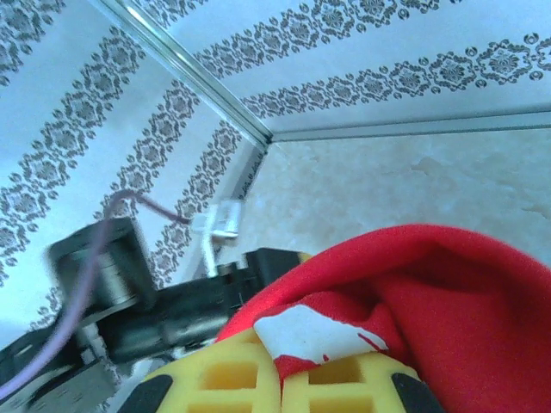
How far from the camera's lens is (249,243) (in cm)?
66.7

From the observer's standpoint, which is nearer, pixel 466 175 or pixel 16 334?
pixel 466 175

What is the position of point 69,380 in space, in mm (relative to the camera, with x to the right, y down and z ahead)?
(-146, 121, 237)

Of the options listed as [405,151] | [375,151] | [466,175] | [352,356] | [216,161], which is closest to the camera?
[352,356]

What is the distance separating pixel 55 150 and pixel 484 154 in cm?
64.9

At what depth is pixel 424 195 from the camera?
47.6 cm

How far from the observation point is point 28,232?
0.538 meters

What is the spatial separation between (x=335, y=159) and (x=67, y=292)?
0.484 metres

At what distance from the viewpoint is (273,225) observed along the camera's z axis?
25.47 inches

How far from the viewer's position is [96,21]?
56.9 cm

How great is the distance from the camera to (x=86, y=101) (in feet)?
1.880

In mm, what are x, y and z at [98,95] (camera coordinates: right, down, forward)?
(-309, -201, 585)

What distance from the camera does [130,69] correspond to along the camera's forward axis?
0.615 meters

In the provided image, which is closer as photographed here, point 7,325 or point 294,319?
point 294,319

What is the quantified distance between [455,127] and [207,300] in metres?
0.434

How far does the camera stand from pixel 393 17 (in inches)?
16.43

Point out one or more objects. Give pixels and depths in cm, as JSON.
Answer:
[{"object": "white tag", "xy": [301, 331], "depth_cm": 7.3}]

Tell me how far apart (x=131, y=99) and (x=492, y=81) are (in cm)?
58.3
